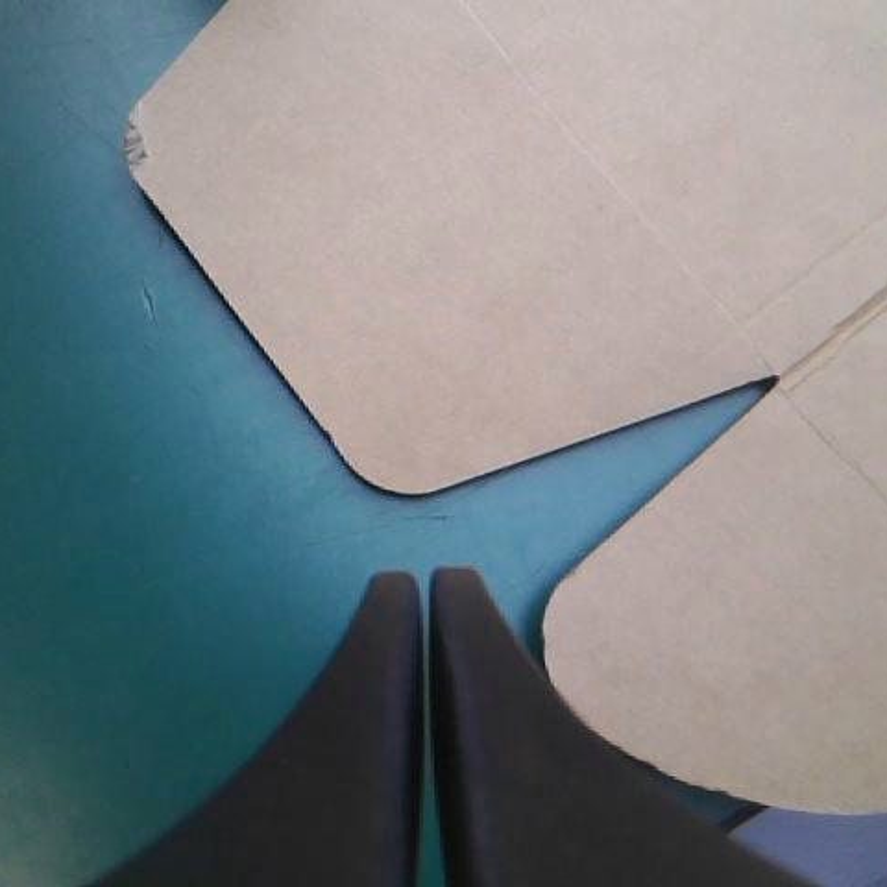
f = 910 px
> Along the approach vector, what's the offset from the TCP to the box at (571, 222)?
13.1 cm
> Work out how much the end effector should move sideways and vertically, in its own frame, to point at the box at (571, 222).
3.9 cm to the right, 3.2 cm up
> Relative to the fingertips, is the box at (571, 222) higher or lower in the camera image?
higher
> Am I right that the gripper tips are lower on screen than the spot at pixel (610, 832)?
no
